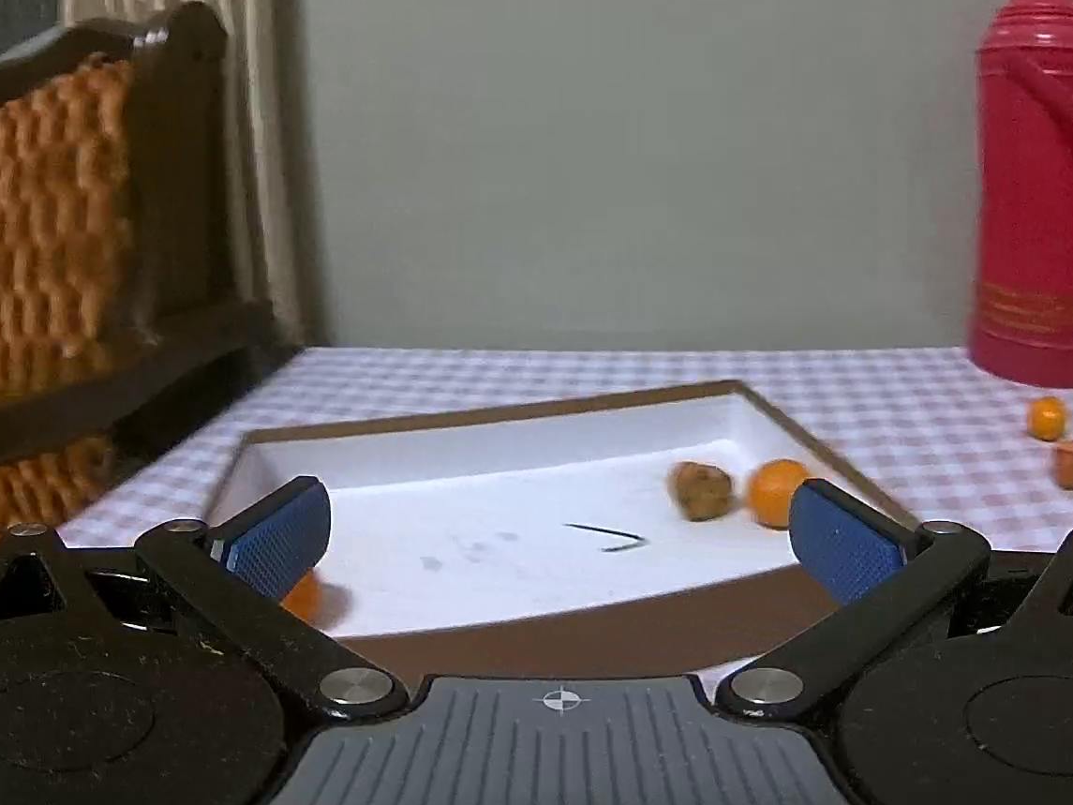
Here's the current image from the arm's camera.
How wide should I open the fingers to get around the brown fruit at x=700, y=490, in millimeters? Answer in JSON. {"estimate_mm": 36}
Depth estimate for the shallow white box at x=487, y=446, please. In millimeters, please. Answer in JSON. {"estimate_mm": 437}
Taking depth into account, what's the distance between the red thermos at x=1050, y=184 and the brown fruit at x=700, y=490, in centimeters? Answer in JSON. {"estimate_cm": 39.7}
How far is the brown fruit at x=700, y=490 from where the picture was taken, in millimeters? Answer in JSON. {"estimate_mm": 367}
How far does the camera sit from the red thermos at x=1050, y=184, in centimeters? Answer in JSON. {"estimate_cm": 46.7}
